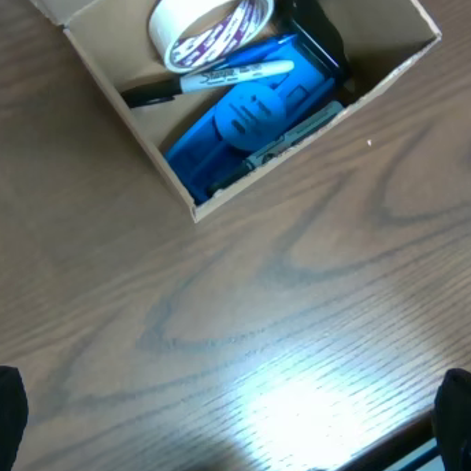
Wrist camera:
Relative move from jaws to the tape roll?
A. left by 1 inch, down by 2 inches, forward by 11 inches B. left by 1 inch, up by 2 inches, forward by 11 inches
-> B.
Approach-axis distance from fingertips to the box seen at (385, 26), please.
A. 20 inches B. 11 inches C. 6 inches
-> B.
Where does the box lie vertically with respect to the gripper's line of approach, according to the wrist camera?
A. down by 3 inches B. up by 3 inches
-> B.
